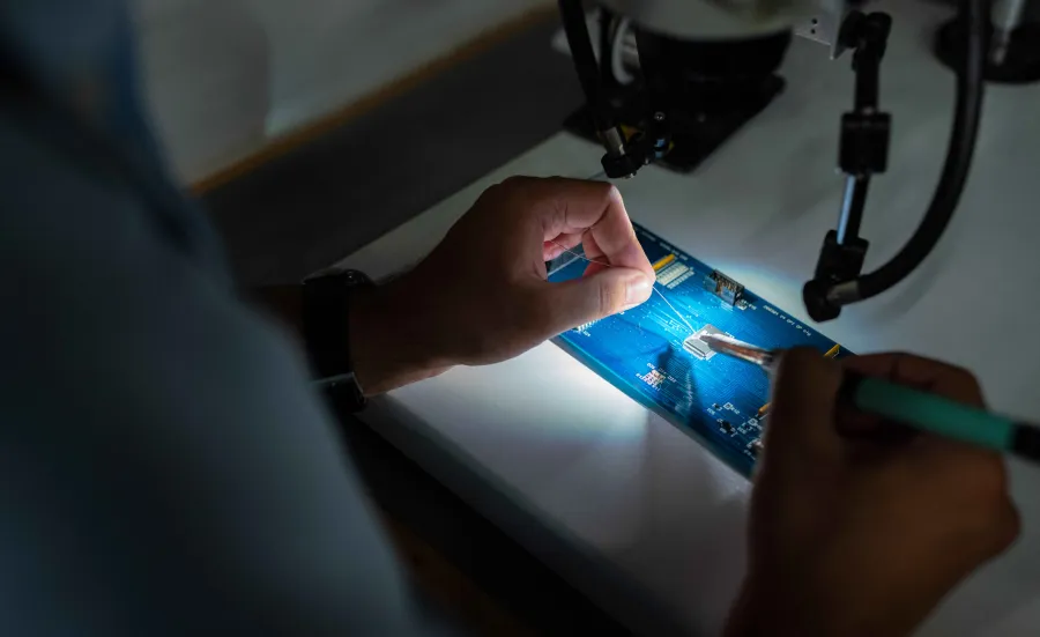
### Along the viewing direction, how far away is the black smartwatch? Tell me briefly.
Roughly 26.2 inches.

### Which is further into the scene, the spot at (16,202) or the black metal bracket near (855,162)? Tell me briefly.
Probably the black metal bracket near (855,162).

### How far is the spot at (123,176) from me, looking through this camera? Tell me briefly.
Approximately 14.6 inches.

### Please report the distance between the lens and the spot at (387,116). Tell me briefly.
Looks like 34.4 inches.

